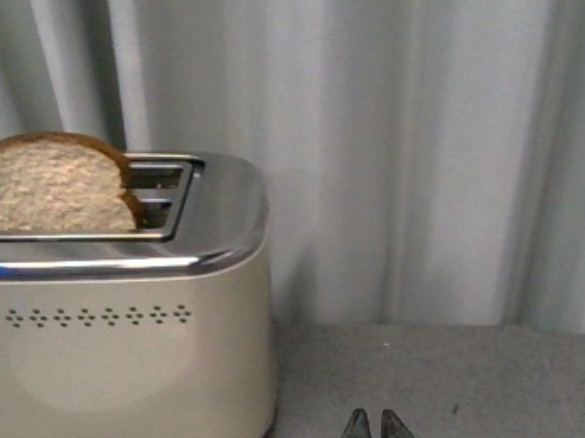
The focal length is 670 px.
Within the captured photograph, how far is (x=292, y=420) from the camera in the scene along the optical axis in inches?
19.57

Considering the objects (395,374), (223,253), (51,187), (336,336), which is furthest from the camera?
(336,336)

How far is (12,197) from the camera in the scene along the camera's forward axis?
1.328ft

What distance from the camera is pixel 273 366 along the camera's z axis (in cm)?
46.2

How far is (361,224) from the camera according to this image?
23.36 inches

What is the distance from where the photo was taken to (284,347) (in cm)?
58.0

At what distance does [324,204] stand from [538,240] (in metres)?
0.200

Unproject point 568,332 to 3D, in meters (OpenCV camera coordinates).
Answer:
(0.258, 0.106, 0.615)

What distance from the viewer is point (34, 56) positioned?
0.533m

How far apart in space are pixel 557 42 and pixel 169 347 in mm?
357

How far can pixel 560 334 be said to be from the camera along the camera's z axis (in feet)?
1.934

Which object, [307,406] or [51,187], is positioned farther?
[307,406]

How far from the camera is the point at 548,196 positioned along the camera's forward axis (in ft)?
1.912

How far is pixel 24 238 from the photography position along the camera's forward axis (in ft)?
1.248

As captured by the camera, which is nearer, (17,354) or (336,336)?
(17,354)

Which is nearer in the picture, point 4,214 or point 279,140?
point 4,214

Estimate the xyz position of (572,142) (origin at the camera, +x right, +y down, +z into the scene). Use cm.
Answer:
(23.2, -6.3, 55.9)

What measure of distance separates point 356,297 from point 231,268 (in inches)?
10.72

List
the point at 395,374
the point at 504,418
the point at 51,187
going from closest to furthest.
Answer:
1. the point at 51,187
2. the point at 504,418
3. the point at 395,374

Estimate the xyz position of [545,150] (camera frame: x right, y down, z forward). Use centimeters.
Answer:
(20.9, -5.6, 55.8)

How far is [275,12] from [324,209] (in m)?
0.161

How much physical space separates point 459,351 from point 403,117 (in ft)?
0.673

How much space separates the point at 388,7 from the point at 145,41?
0.604 feet
